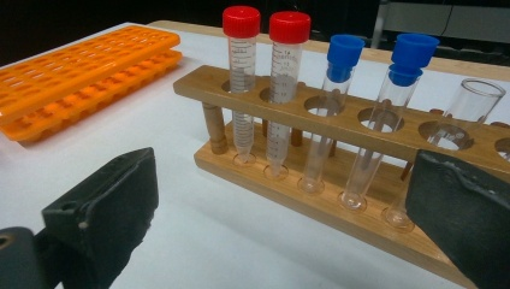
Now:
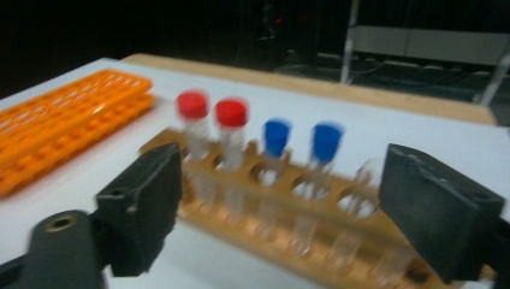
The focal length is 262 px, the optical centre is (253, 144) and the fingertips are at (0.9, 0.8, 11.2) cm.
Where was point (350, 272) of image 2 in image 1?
[412, 230]
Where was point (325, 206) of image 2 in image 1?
[404, 137]
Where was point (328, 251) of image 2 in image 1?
[385, 206]
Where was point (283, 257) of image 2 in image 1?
[332, 209]
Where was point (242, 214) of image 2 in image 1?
[283, 165]
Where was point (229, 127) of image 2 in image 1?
[285, 45]
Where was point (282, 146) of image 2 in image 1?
[352, 63]
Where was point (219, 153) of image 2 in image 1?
[266, 86]
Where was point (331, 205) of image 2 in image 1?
[412, 136]
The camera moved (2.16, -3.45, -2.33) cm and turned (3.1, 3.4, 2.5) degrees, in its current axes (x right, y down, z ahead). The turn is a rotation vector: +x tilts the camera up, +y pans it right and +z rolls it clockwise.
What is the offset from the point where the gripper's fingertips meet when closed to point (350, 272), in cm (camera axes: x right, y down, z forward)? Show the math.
In image 1: (412, 230)
Lens distortion: small
With the camera's turn undone = (412, 230) rotated by (-3.1, -3.4, -2.5) degrees = (398, 236)
Shift in x = 398 - 350 = 48 px
Pixels from centre = 398 - 253 = 145 px
Depth = (focal length * move right - pixels from centre * move ahead) / shift = (262 * 2.16 - 145 * (-2.33)) / 48 = (565.92 - (-337.85)) / 48 = 903.77 / 48 = 18.8 cm
Right of the camera = (x - centre x) * depth / focal length = (350 - 253) * 18.8 / 262 = 7.0 cm
Down from the camera = (y - centre y) * depth / focal length = (272 - 144) * 18.8 / 262 = 9.2 cm
Offset = (right, down, depth) - fingertips = (7.0, 9.2, 18.8) - (0.9, 0.8, 11.2) = (6.1, 8.4, 7.6) cm
Would the fingertips close on that exact spot? no
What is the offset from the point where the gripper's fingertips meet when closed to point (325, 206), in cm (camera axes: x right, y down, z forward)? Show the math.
In image 1: (404, 137)
Lens distortion: small
With the camera's turn undone = (404, 137) rotated by (-3.1, -3.4, -2.5) degrees = (384, 145)
Shift in y = 145 - 206 = -61 px
Pixels from centre = 145 - 144 = 1 px
Depth = (focal length * move down - pixels from centre * move ahead) / shift = (262 * (-3.45) - 1 * (-2.33)) / (-61) = (-903.9 - (-2.33)) / (-61) = -901.57 / (-61) = 14.8 cm
Right of the camera = (x - centre x) * depth / focal length = (325 - 253) * 14.8 / 262 = 4.1 cm
Down from the camera = (y - centre y) * depth / focal length = (206 - 144) * 14.8 / 262 = 3.5 cm
Offset = (right, down, depth) - fingertips = (4.1, 3.5, 14.8) - (0.9, 0.8, 11.2) = (3.2, 2.7, 3.6) cm
Would the fingertips close on that exact spot? no
